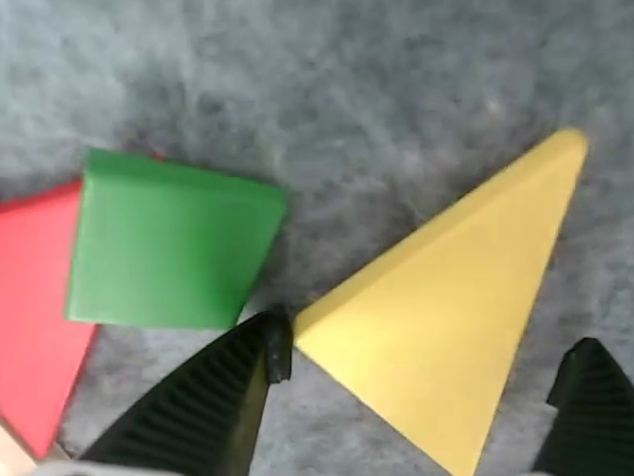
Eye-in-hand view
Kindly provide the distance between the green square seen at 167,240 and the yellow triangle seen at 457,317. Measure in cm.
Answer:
6.1 centimetres
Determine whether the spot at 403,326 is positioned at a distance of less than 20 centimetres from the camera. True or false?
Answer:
true
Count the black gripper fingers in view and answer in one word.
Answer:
Two
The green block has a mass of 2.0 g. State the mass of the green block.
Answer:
2.0 g
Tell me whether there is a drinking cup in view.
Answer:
No, there is no drinking cup in view.
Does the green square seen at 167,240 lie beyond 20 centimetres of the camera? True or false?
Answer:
false
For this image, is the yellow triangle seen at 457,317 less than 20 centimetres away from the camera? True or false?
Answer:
true
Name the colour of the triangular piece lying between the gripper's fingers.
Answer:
Yellow
